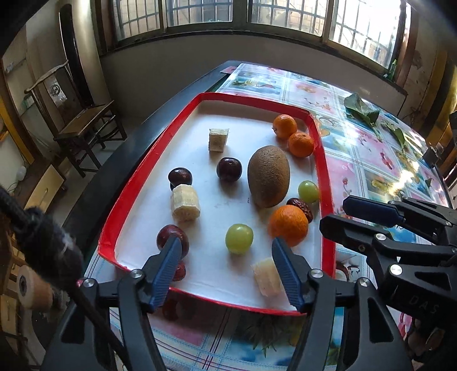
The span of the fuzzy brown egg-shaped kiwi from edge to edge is 4.0 centimetres.
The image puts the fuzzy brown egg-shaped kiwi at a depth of 14.9 centimetres.
